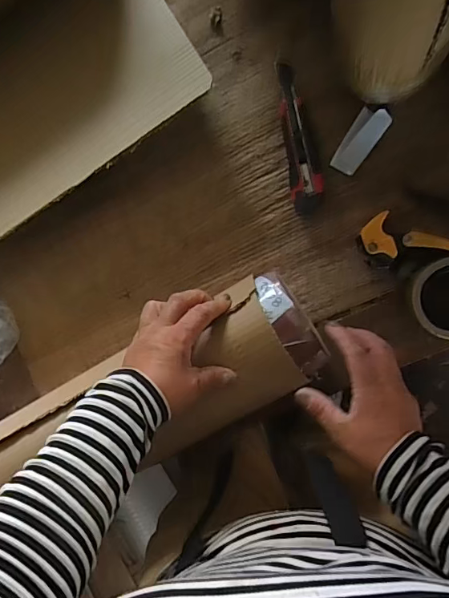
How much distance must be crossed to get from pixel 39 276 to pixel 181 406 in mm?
333

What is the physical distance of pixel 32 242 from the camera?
0.63m

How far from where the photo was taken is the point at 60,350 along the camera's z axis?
63.4cm

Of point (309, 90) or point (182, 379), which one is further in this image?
point (309, 90)

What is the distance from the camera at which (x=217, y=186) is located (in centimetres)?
59.4

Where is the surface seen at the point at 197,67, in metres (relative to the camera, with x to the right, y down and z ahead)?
(-0.032, -0.271, 0.534)

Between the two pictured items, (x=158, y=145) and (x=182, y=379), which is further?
(x=158, y=145)

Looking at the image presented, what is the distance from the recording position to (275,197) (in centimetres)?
57.9

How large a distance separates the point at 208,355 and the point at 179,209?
0.23m

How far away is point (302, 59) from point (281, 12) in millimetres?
67

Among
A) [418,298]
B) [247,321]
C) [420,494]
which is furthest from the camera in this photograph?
[418,298]

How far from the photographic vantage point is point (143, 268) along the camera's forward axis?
0.62m

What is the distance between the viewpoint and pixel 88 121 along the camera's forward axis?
582 millimetres

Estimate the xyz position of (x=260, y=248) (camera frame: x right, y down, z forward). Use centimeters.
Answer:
(4.7, -6.6, 58.9)

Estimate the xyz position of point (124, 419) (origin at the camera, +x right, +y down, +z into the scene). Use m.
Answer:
(-0.084, 0.101, 0.382)

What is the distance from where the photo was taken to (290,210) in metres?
0.57

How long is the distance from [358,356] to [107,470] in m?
0.24

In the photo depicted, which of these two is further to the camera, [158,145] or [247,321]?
[158,145]

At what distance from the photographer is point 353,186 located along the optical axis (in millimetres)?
552

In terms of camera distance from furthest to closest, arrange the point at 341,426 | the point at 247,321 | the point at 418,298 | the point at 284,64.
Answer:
the point at 284,64 > the point at 418,298 > the point at 247,321 > the point at 341,426

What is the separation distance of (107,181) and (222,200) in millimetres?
157

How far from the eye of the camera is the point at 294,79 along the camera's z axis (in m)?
0.56

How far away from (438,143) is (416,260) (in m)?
0.14
